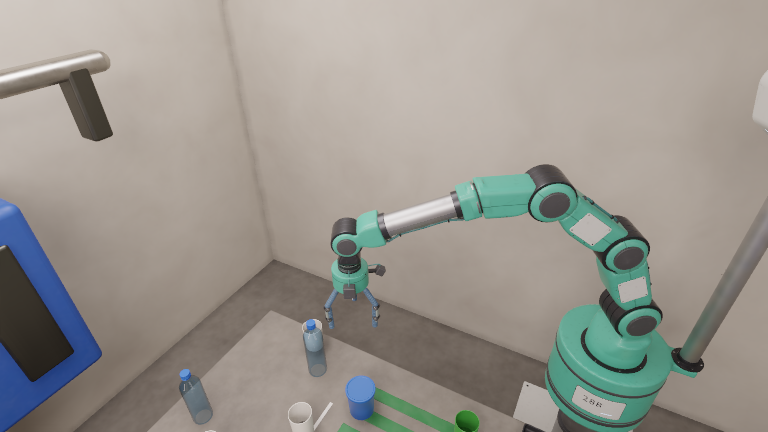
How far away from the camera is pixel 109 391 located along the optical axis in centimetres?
240.0

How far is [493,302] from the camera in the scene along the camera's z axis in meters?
2.537

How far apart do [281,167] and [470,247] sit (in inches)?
52.09

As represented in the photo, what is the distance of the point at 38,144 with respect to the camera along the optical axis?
1.792 meters

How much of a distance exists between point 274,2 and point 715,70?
1955 millimetres

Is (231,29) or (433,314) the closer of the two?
(231,29)

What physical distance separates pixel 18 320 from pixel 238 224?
1.617 meters

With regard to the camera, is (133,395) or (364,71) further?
(133,395)

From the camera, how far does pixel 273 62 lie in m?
2.430

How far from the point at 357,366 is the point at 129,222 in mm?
1456

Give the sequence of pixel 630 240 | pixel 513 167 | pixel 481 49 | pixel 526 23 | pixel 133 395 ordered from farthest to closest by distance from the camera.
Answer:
pixel 133 395, pixel 513 167, pixel 481 49, pixel 526 23, pixel 630 240

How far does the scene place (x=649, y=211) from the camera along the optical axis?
185.2 centimetres

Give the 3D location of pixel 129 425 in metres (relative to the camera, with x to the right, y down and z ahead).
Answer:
(-1.346, 1.108, 2.292)

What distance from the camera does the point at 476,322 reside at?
2687 mm

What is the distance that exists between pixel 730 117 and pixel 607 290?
0.839 meters

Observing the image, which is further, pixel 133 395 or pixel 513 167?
pixel 133 395

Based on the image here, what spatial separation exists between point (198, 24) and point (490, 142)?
165.2cm

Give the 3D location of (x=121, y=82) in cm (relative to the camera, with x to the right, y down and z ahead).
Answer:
(-122.7, -62.4, 202.4)

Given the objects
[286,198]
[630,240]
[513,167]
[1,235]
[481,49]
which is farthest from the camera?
[286,198]

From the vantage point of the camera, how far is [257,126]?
9.026ft

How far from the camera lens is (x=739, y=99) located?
1.515 meters

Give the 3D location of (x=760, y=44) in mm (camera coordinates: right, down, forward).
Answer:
(1231, -561, 1417)

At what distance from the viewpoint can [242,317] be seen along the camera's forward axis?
9.558 ft
